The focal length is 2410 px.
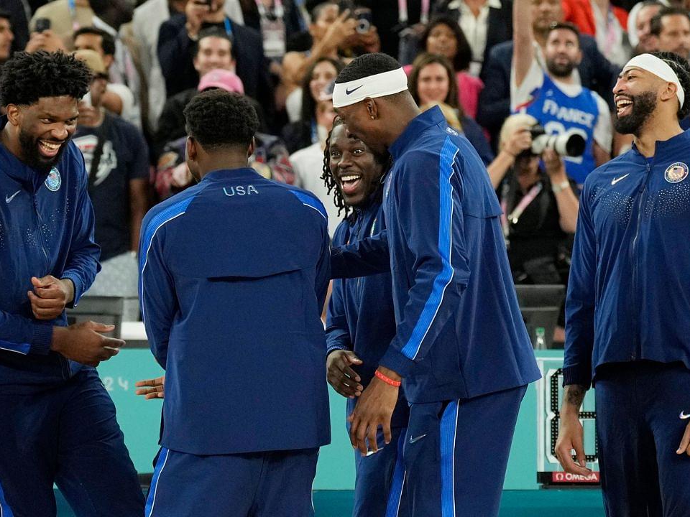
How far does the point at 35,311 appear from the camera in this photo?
29.9ft

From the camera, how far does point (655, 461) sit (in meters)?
8.89

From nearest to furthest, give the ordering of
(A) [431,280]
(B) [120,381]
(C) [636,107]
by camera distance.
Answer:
(A) [431,280], (C) [636,107], (B) [120,381]

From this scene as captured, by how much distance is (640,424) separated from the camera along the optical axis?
8814mm

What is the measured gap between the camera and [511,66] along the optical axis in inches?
737

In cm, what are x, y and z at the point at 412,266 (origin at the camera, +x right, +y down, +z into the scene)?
(23, 3, 801)

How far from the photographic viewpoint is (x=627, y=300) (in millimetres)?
8892

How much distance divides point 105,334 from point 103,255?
4.40 meters

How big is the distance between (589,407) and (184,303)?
5.18 metres

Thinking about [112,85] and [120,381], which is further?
[112,85]

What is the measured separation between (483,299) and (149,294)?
1.15 m

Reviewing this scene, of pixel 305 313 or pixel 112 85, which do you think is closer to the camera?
pixel 305 313

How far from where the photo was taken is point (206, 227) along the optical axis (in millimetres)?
7725

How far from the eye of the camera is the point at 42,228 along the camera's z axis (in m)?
9.37

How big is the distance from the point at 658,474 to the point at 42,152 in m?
2.61

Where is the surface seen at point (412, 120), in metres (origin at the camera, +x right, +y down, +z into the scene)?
(0.23, -0.48, 8.31)

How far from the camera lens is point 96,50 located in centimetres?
1866

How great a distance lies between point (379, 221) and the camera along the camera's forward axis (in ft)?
30.2

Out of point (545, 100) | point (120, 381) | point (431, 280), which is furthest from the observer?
point (545, 100)

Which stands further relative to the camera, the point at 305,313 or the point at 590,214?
the point at 590,214

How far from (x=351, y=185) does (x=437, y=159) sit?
1572 mm

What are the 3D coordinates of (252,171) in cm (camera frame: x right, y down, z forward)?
(-31, -29, 798)

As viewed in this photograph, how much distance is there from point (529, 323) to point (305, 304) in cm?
564
